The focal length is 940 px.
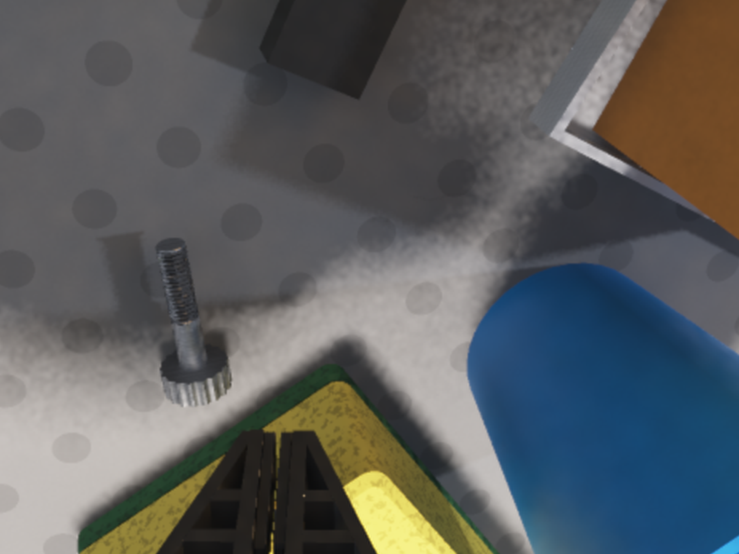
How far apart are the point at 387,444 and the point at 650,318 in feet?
0.198

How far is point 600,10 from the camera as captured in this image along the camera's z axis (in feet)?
0.608

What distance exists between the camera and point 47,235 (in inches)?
7.10

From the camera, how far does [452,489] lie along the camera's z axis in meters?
0.240

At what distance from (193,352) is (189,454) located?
0.036 m

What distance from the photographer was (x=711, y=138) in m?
0.164

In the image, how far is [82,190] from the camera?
0.178 meters

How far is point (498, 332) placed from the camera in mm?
207

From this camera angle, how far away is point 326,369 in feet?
0.685

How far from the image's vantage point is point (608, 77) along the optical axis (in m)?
0.191

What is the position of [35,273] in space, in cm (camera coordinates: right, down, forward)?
(-6.6, -0.1, 18.3)

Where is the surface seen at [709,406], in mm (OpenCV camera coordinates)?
(56, 21, 158)
